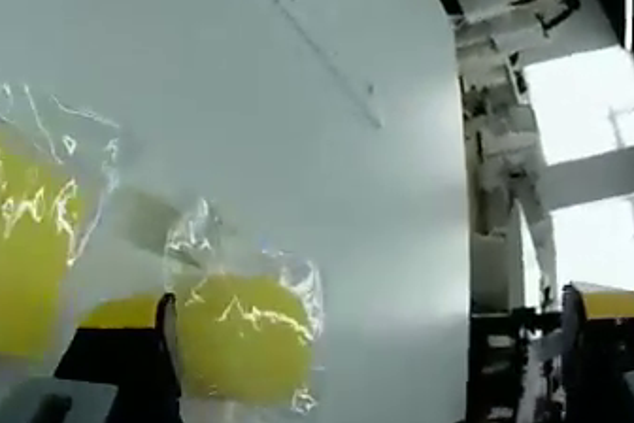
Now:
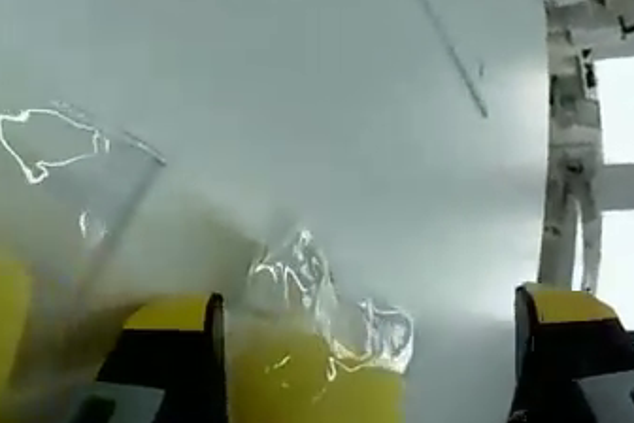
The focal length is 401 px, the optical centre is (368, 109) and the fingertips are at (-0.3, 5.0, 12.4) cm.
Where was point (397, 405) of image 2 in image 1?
[305, 333]
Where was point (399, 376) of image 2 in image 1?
[303, 305]
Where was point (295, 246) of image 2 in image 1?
[200, 209]
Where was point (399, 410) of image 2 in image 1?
[309, 340]
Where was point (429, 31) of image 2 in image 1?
[320, 70]
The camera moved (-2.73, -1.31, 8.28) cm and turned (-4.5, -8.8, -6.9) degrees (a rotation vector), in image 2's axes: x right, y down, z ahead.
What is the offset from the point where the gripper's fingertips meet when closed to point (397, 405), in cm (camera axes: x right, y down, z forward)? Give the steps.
Same point in image 1: (305, 333)
Lens distortion: too large to triangulate
Depth by eye: about 13.9 cm
Right of the camera: about 1.3 cm
Down from the camera: about 12.9 cm
From the fingertips = (right, down, depth) - fingertips = (1.3, 12.9, 13.9) - (-0.3, 5.0, 12.4) = (1.6, 7.9, 1.5) cm
If I closed now, would that point be between the fingertips? no
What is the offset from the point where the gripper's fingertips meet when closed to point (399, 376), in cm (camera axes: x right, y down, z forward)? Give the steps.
Same point in image 1: (303, 305)
Lens distortion: too large to triangulate
Depth by eye: about 14.7 cm
Right of the camera: about 1.4 cm
Down from the camera: about 11.7 cm
From the fingertips = (right, down, depth) - fingertips = (1.4, 11.7, 14.7) - (-0.3, 5.0, 12.4) = (1.7, 6.7, 2.3) cm
If I closed now, would that point be between the fingertips? no
